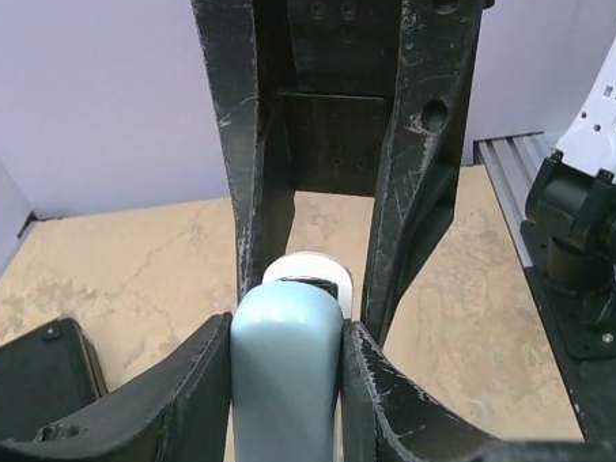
What is the distance between the camera and point (11, 401)?
(A) 114 mm (B) 239 mm (C) 499 mm (D) 1043 mm
(C)
What is the distance between the camera and point (252, 189)?
(A) 268 mm (B) 413 mm (C) 174 mm (D) 113 mm
(C)
What is the distance between the camera and point (314, 302)?
(A) 277 mm (B) 132 mm
(B)
What is the distance between the camera and point (486, 61)?
(A) 706 mm (B) 1324 mm
(A)
What is the distance between the camera and point (559, 296)?
(A) 331 mm (B) 859 mm (C) 1384 mm (D) 533 mm
(D)
What is the distance between the camera and point (127, 442)?
(A) 98 mm (B) 65 mm
(B)
